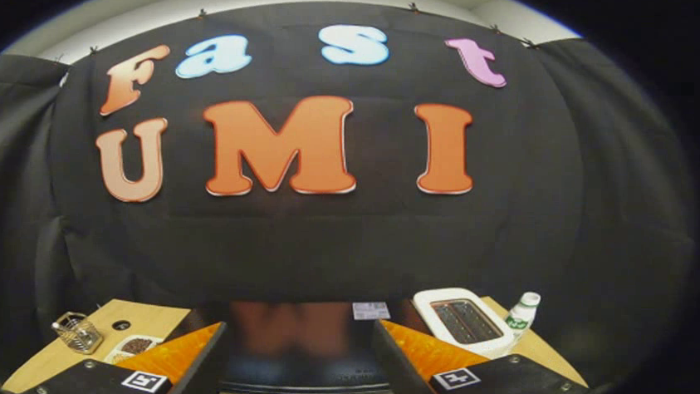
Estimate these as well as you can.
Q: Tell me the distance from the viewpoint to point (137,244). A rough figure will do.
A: 0.74 m
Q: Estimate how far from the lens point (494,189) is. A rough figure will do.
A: 0.82 m
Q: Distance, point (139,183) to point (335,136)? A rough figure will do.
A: 0.66 m
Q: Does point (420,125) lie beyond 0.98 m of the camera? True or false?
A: false
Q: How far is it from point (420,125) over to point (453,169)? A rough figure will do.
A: 0.18 m
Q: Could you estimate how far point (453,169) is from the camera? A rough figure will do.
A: 0.80 m
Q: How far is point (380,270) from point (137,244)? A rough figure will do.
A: 0.86 m
